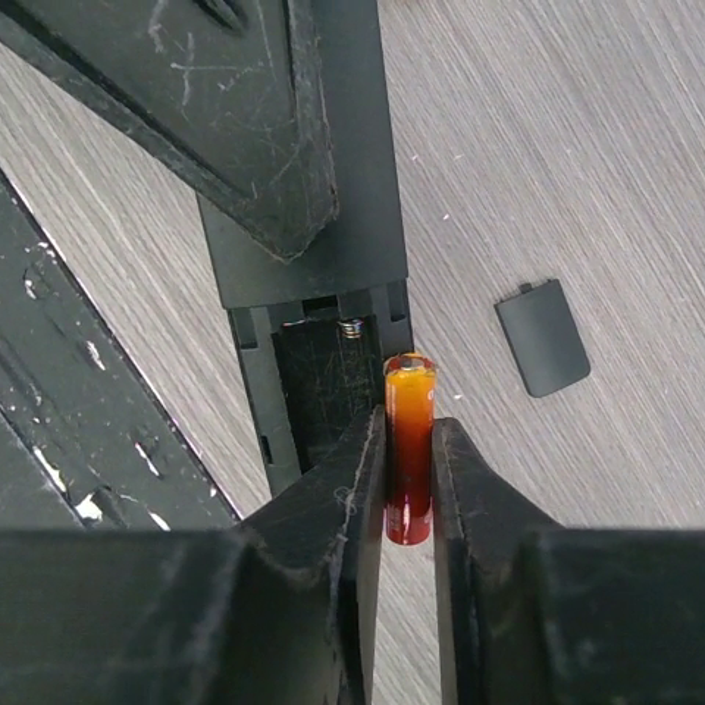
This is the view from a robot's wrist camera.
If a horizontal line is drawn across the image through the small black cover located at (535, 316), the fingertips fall below it.
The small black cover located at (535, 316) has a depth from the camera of 13.4 in.
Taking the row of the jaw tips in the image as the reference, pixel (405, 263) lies above it.
